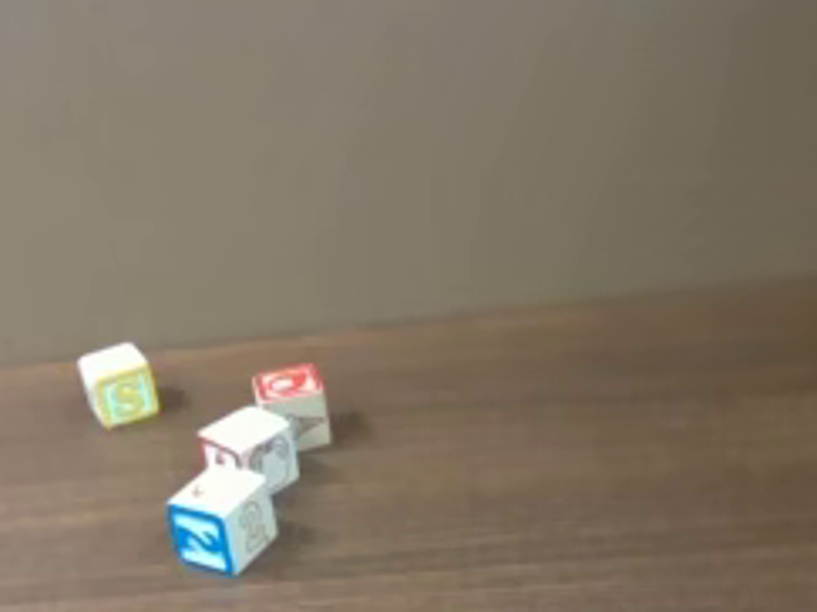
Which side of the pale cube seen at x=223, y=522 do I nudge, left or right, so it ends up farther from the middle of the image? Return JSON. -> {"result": "right"}
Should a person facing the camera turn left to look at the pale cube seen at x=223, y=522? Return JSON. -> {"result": "no"}
